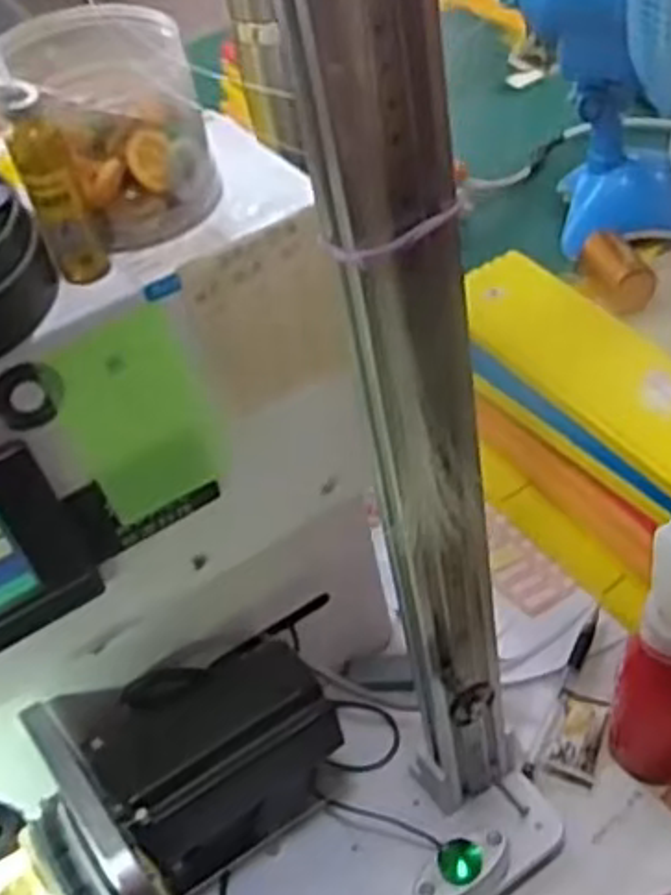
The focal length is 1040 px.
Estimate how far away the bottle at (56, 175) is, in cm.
35.8
